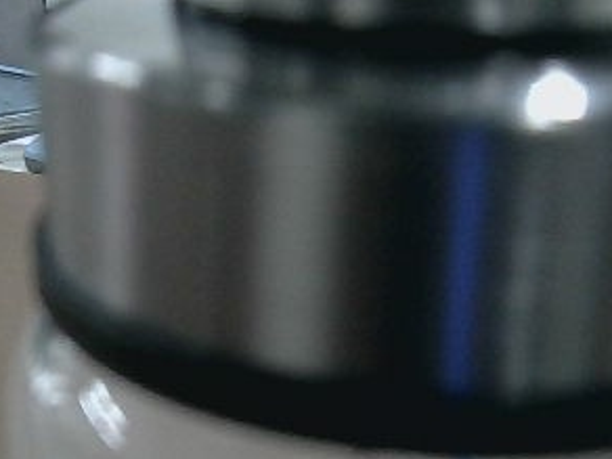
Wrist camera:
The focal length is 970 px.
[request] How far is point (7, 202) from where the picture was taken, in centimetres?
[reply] Around 56.6 cm
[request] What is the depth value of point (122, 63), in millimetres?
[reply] Around 359 mm
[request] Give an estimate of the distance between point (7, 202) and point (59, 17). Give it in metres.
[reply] Around 0.174 m
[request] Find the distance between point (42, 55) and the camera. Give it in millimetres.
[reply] Around 390 mm
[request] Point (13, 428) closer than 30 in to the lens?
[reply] Yes
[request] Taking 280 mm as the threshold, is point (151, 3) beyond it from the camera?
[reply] Yes
